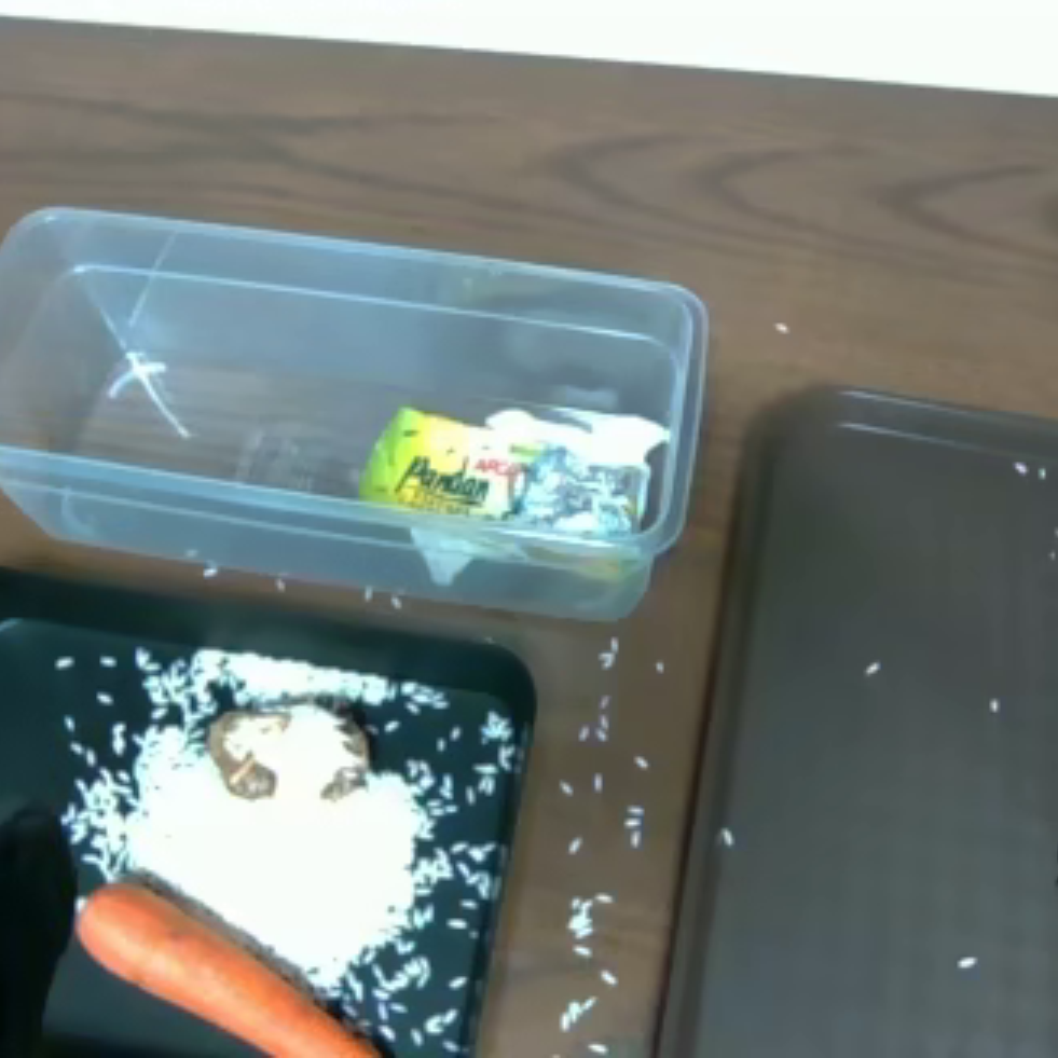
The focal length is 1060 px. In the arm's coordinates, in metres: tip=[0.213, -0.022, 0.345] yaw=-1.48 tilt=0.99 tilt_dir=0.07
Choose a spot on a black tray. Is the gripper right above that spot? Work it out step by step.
Black tray: pixel (871, 926)
Spot straight below the gripper: (542, 1034)
Error right in the image ≈ 0.131 m
Error up in the image ≈ 0.039 m
Image right, in the arm's axes = (cos(yaw), sin(yaw)) = (cos(-1.48), sin(-1.48)) = (0.091, -0.996)
Image up, in the arm's axes = (-sin(yaw), cos(yaw)) = (0.996, 0.091)
Move = error right · image right + error up · image up = 0.131 · (0.091, -0.996) + 0.039 · (0.996, 0.091) = (0.051, -0.127) m
New position = tip + move = (0.213, -0.022) + (0.051, -0.127) = (0.264, -0.149) m
Length of the move = √(0.051² + (-0.127)²) = 0.137 m
Lined up (within 0.02 m)? 0.137 ≥ 0.02, so no
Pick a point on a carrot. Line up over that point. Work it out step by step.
Carrot: pixel (153, 946)
Spot straight below the gripper: (542, 1034)
Error right in the image ≈ -0.147 m
Error up in the image ≈ 0.028 m
Image right, in the arm's axes = (cos(yaw), sin(yaw)) = (cos(-1.48), sin(-1.48)) = (0.091, -0.996)
Image up, in the arm's axes = (-sin(yaw), cos(yaw)) = (0.996, 0.091)
Move = error right · image right + error up · image up = -0.147 · (0.091, -0.996) + 0.028 · (0.996, 0.091) = (0.015, 0.149) m
New position = tip + move = (0.213, -0.022) + (0.015, 0.149) = (0.228, 0.127) m
Length of the move = √(0.015² + 0.149²) = 0.150 m
Lined up to begin with (within 0.02 m)? 0.150 ≥ 0.02, so no
